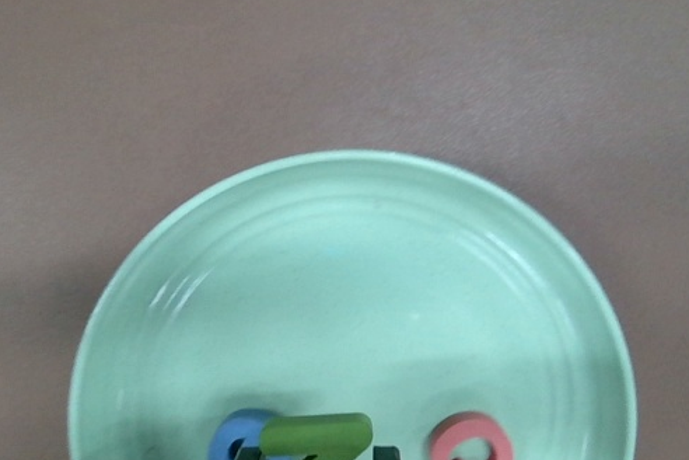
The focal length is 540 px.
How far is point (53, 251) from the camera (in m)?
0.204
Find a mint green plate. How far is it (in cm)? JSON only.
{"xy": [385, 286], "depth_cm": 20.4}
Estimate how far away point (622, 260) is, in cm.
20.7
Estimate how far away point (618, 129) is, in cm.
20.1
